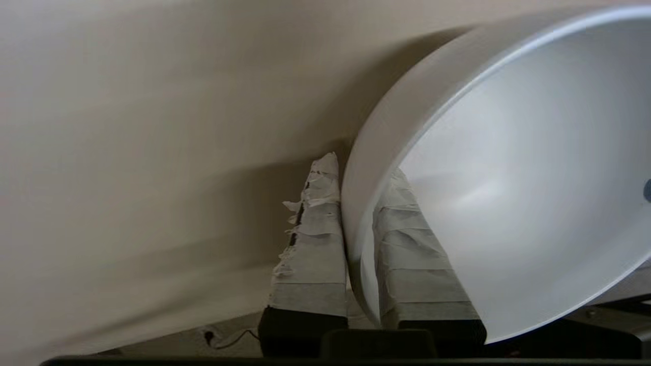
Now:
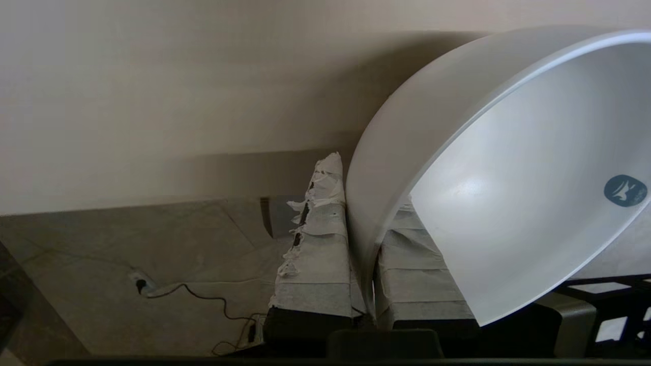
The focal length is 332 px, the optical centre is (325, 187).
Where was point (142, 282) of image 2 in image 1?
[210, 334]
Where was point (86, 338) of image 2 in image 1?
out of view
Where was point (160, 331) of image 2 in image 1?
out of view
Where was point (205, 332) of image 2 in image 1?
out of view
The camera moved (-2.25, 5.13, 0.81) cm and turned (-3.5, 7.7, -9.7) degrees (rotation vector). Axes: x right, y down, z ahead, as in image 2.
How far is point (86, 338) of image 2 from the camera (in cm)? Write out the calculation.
In image 1: out of view, so can't triangulate
Estimated depth ≈ 175.4 cm
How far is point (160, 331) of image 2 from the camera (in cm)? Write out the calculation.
In image 1: out of view, so can't triangulate
Estimated depth ≈ 181.3 cm
